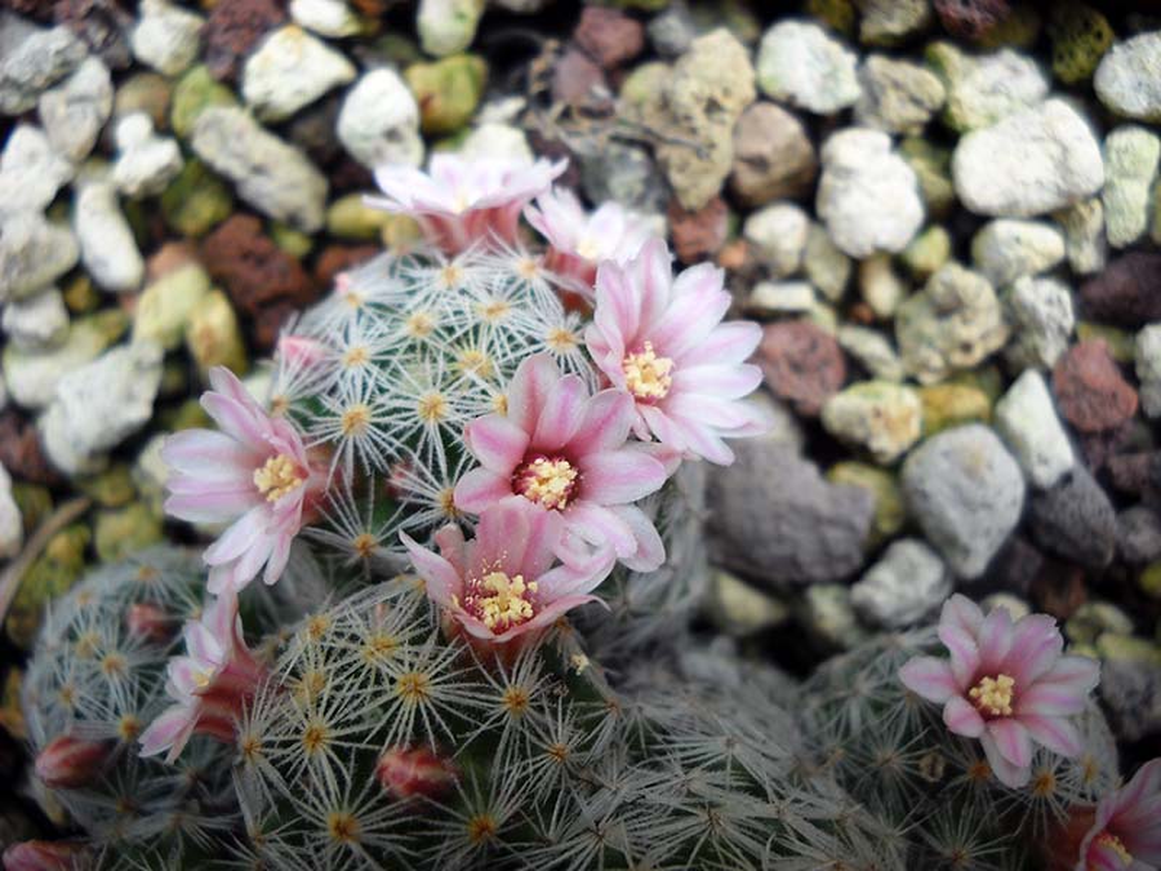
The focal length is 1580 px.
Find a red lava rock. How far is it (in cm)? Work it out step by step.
Position in the image: (254, 266)
Opposite edges: (209, 234), (305, 304)
Span in the image = √((305 - 209)² + (304 - 234)²) = 119 px
Actual span ≈ 1.1 cm
Depth = focal length × actual span / span in the image = 1580 × 1.1 / 119 = 14.6 cm
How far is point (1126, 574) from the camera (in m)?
0.138
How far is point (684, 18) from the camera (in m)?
0.152
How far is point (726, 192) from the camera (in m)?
0.151
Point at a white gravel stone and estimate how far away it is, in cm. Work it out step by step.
Position in the image: (1028, 163)
Opposite edges: (955, 182), (1099, 145)
Span in the image = √((1099 - 955)² + (182 - 145)²) = 149 px
Actual span ≈ 1.3 cm
Depth = focal length × actual span / span in the image = 1580 × 1.3 / 149 = 13.8 cm
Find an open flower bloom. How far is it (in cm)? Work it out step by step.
Position in the image: (675, 353)
Opposite edges: (626, 266), (733, 455)
Span in the image = √((733 - 626)² + (455 - 266)²) = 217 px
Actual span ≈ 1.6 cm
Depth = focal length × actual span / span in the image = 1580 × 1.6 / 217 = 11.6 cm
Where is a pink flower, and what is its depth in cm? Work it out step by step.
Position in the image: (243, 485)
Opposite edges: (219, 366), (266, 581)
Span in the image = √((266 - 219)² + (581 - 366)²) = 220 px
Actual span ≈ 1.6 cm
Depth = focal length × actual span / span in the image = 1580 × 1.6 / 220 = 11.5 cm
